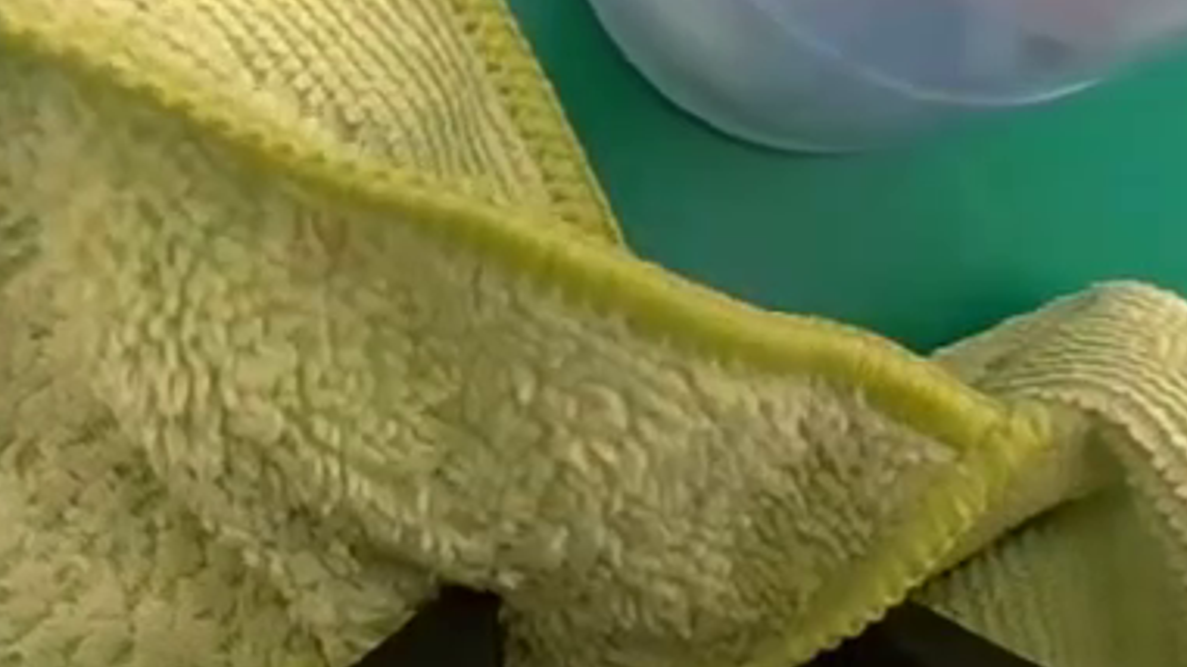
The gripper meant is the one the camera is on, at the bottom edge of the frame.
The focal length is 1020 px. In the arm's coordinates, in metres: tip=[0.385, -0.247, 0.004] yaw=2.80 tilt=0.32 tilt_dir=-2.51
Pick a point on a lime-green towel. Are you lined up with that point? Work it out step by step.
Lime-green towel: at (129, 338)
Where the gripper would land: (657, 643)
Offset right in the image ≈ -0.050 m
Offset up in the image ≈ 0.032 m
Image right, in the arm's axes = (cos(yaw), sin(yaw)) = (cos(2.80), sin(2.80)) = (-0.942, 0.335)
Image up, in the arm's axes = (-sin(yaw), cos(yaw)) = (-0.335, -0.942)
Move = offset right × image right + offset up × image up = -0.050 × (-0.942, 0.335) + 0.032 × (-0.335, -0.942) = (0.036, -0.047) m
New position = tip + move = (0.385, -0.247) + (0.036, -0.047) = (0.421, -0.294) m
Distance to move = √(0.036² + (-0.047)²) = 0.059 m
Lined up (within 0.02 m)? 0.059 ≥ 0.02, so no
